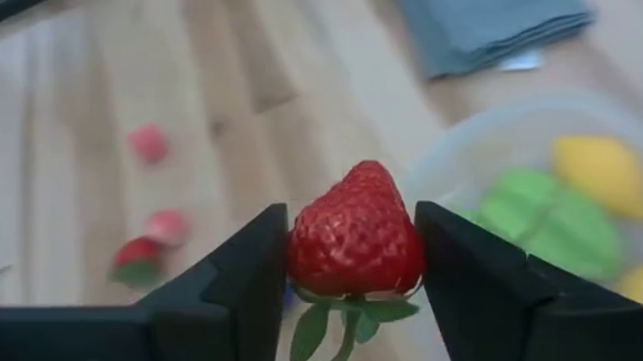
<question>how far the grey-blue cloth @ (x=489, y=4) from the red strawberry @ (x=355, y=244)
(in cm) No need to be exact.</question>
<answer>32</answer>
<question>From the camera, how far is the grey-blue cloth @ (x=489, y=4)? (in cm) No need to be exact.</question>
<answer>34</answer>
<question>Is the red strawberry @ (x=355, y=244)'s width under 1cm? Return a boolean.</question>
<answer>False</answer>
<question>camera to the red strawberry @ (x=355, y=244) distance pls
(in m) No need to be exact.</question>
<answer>0.09</answer>
